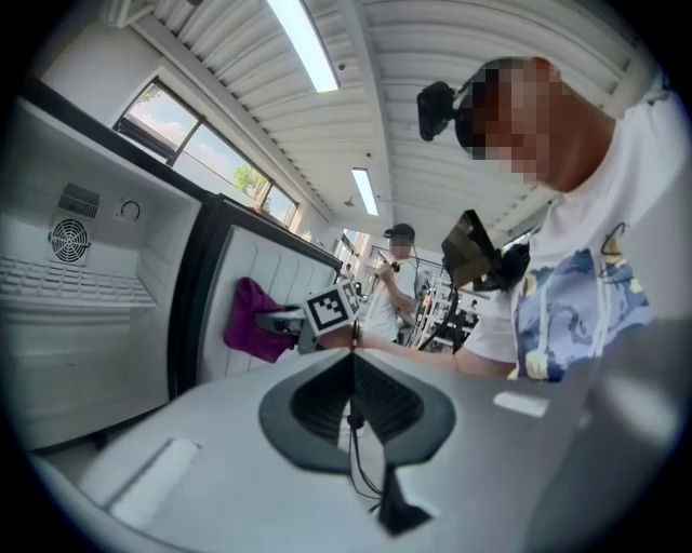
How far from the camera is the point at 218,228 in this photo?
19.0cm

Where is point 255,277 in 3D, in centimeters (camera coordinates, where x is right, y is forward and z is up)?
(-16.6, 27.0, -1.4)

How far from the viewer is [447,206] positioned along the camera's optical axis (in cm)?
228.6

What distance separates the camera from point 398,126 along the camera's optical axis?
129.2 cm

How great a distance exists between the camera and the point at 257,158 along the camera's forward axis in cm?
211.5

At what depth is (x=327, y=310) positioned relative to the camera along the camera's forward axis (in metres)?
0.24

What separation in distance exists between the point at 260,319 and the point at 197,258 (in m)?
0.14

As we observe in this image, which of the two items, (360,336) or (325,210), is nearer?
(360,336)

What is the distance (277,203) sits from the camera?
3065 mm

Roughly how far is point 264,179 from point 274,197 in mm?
397

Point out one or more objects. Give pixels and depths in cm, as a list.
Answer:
- cloth (254,321): 26.7 cm

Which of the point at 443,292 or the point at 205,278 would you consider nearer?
the point at 205,278

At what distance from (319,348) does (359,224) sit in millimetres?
3724

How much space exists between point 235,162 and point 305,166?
3.850ft

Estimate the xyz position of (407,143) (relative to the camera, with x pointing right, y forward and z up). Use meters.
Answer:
(0.649, 1.461, 1.391)

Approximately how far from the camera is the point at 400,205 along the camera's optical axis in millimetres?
2679

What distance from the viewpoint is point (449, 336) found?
103.63 inches

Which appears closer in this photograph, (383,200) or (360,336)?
(360,336)
